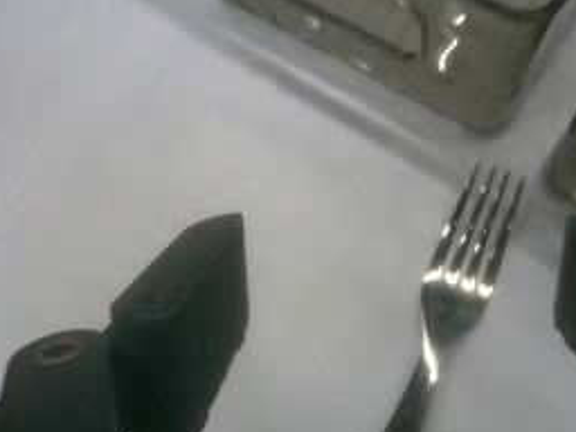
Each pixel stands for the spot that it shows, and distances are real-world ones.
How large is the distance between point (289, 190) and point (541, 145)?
10.3 centimetres

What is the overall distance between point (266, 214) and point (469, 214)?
8.1 cm

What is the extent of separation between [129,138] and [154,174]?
0.022m

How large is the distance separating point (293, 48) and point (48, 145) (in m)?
0.120

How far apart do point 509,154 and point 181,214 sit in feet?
0.447

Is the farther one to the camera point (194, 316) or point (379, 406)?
point (379, 406)

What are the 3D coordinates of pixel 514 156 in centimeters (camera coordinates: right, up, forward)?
(8.9, 2.4, 18.3)

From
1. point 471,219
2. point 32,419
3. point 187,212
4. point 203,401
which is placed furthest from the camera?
point 187,212

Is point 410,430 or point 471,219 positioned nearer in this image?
point 410,430

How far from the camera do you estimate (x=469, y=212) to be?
182mm

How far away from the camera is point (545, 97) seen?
0.608 ft

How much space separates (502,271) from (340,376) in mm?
71

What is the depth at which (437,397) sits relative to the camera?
0.168 meters

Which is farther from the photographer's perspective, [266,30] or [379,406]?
[266,30]

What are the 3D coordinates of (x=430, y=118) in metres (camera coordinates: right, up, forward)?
(0.059, 0.041, 0.196)

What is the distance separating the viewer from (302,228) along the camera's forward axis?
0.197 m

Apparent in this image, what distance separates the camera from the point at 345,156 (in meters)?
0.201

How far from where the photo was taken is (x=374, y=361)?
177 mm

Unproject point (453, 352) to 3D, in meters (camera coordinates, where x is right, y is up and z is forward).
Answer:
(0.060, -0.049, 0.170)

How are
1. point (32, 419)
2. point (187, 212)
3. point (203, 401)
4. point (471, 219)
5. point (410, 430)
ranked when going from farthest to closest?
point (187, 212) → point (471, 219) → point (410, 430) → point (203, 401) → point (32, 419)

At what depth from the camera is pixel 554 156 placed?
0.553ft

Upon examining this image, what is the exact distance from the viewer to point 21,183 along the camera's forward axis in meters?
0.236

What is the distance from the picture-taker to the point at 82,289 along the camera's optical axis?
21.4cm
